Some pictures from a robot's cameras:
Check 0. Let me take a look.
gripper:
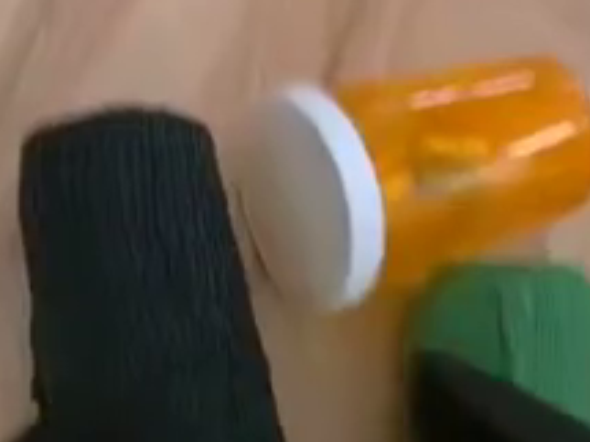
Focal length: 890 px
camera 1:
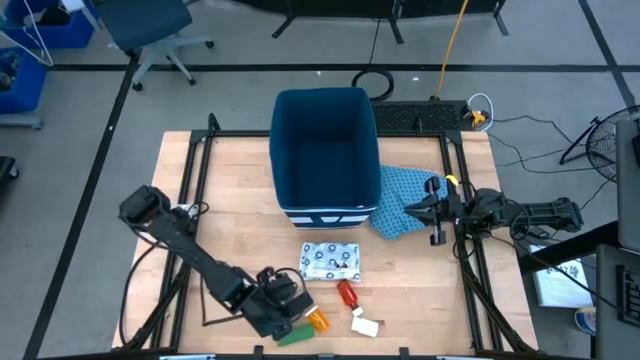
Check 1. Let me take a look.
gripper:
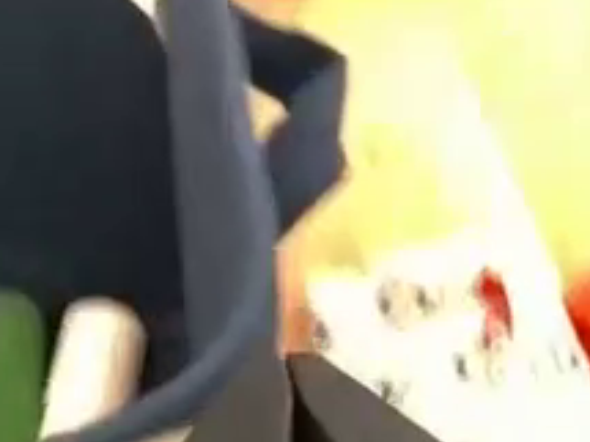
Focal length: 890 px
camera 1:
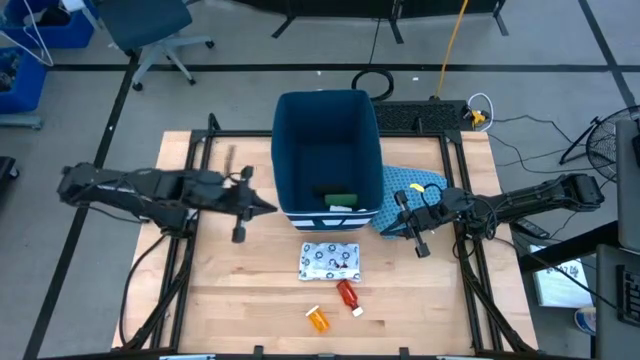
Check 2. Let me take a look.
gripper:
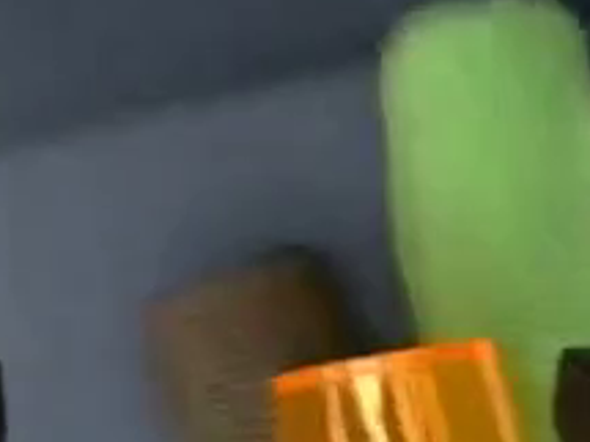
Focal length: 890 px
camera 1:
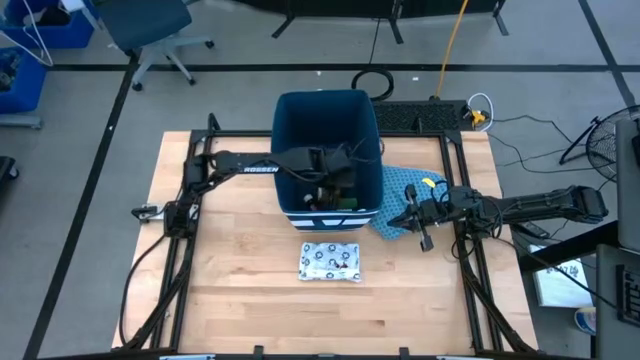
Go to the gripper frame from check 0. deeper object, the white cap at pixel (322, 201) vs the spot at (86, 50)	The spot at (86, 50).
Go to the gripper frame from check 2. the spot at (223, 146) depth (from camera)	17 centimeters.
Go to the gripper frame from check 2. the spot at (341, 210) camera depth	17 centimeters.
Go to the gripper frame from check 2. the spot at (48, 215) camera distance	18 centimeters.
